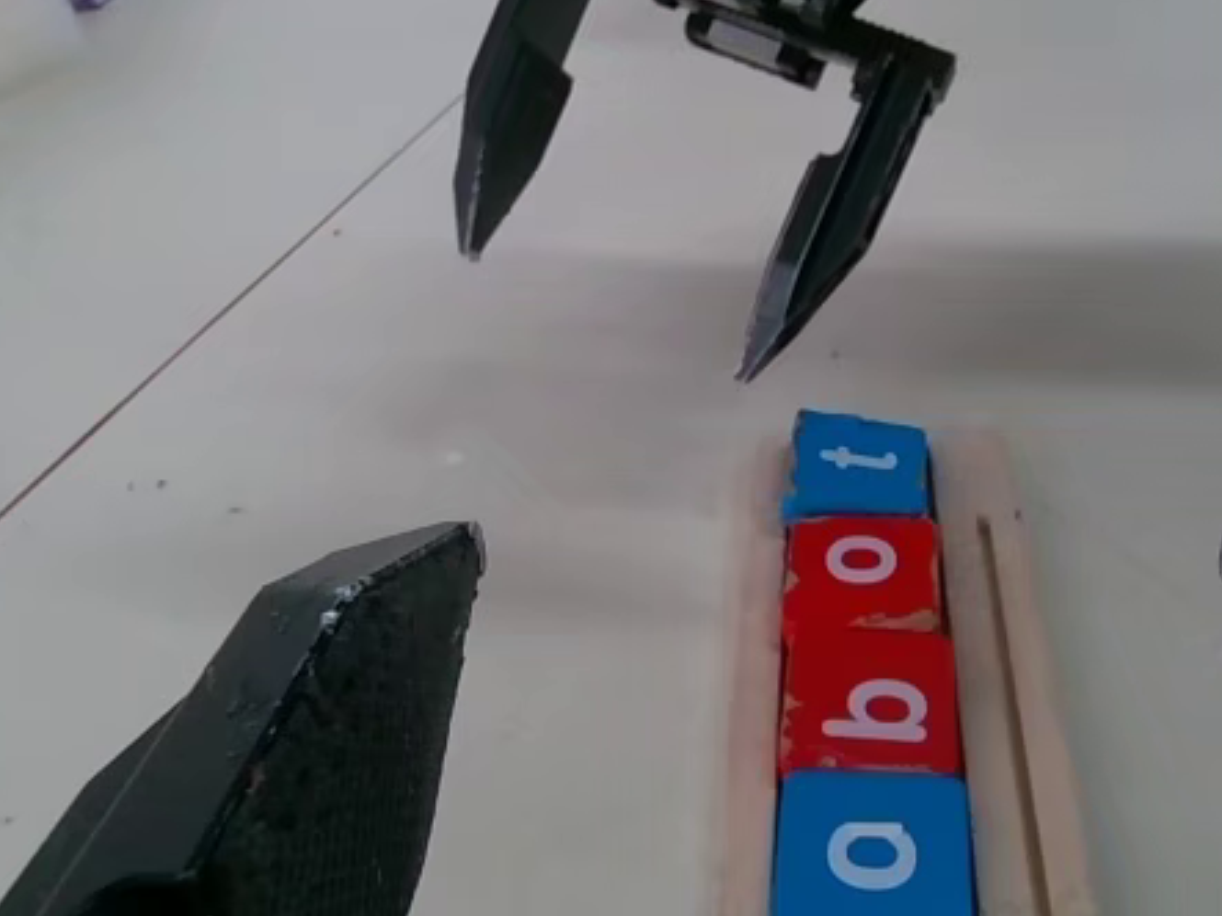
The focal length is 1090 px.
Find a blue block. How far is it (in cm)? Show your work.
Location: (875, 845)
Edge pixels: (775, 862), (968, 859)
Apparent size = √((968 − 775)² + (862 − 859)²) = 193 px
True size ≈ 3.1 cm
Depth = focal length × true size / apparent size = 1090 × 3.1 / 193 = 17.5 cm
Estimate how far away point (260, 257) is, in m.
0.336
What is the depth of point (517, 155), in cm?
26.4
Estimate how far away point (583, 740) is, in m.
0.197
